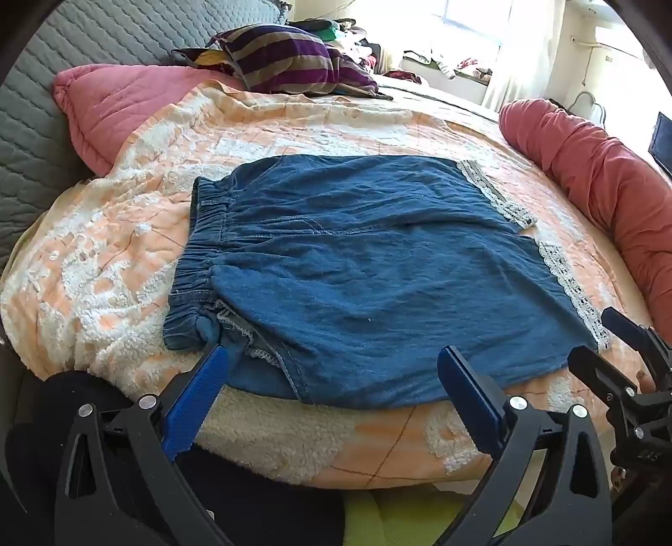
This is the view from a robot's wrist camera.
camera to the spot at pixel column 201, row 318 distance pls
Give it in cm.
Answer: approximately 15.4 centimeters
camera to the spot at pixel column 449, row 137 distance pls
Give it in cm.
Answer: approximately 57.5 centimeters
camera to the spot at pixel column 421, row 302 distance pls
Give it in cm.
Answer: approximately 20.7 centimeters
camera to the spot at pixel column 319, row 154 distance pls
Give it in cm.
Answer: approximately 39.8 centimeters
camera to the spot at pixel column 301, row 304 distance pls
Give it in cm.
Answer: approximately 18.1 centimeters
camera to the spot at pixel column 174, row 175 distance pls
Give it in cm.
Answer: approximately 31.8 centimeters
